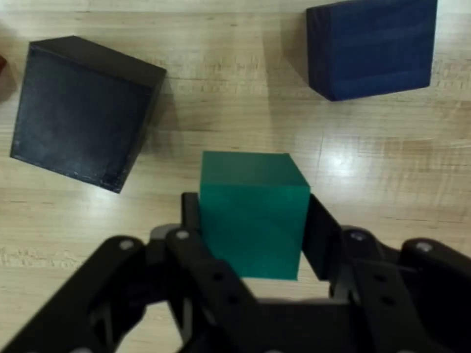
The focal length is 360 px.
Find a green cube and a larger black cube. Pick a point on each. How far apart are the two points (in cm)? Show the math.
Green cube: pixel (254, 189), depth ~ 14.5 cm
Larger black cube: pixel (91, 87), depth ~ 18.4 cm
Gap in the image plane ~ 9.1 cm
Depth gap = 18.4 - 14.5 = 3.9 cm
Distance = sqrt(gap in the image plane**2 + depth gap**2) = sqrt(9.1**2 + 3.9**2) = 9.9 cm
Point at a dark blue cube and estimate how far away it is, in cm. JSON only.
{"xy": [370, 35], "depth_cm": 18.3}
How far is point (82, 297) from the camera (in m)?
0.09
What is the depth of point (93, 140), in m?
0.20
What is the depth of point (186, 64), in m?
0.24
